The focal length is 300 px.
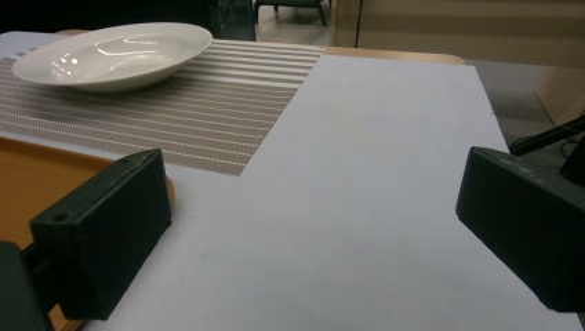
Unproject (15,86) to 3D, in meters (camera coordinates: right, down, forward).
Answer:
(-0.333, -0.095, 0.359)

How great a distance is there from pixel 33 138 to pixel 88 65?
15.2cm

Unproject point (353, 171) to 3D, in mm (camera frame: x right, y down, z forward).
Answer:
(45, 5, 218)

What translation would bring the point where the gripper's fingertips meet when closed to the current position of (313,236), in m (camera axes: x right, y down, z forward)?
(0.004, 0.035, 0.063)

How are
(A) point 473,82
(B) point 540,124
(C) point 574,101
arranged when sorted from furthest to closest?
(B) point 540,124, (C) point 574,101, (A) point 473,82

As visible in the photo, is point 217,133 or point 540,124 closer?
point 217,133

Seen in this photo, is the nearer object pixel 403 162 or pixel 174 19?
pixel 403 162

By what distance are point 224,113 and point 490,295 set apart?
24.8 cm

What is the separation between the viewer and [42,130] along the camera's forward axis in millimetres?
278

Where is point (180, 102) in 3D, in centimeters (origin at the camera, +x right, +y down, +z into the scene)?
(-11.7, -6.5, 31.3)

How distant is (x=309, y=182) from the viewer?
211 millimetres

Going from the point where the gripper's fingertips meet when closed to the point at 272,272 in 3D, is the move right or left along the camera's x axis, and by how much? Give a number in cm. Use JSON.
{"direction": "left", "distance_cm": 1.9}

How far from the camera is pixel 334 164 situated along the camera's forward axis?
0.741 ft

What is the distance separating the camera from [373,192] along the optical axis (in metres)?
0.201

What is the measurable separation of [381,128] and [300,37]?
110.18 inches

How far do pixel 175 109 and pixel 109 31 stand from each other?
225mm

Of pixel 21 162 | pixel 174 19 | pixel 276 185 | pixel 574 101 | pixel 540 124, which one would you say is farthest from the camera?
pixel 540 124

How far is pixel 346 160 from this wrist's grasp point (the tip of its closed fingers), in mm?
122

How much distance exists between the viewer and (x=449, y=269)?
0.154 m

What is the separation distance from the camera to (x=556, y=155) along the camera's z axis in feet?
4.251

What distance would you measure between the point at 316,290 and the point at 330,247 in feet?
0.088

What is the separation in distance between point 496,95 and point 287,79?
77.35 inches

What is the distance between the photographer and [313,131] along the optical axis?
0.262 m

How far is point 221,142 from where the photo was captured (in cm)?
25.4

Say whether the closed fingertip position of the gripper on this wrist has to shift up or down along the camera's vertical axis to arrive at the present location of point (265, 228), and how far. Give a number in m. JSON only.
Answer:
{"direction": "down", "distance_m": 0.031}

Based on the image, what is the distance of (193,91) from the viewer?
13.16 inches

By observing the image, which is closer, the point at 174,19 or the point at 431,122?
the point at 431,122
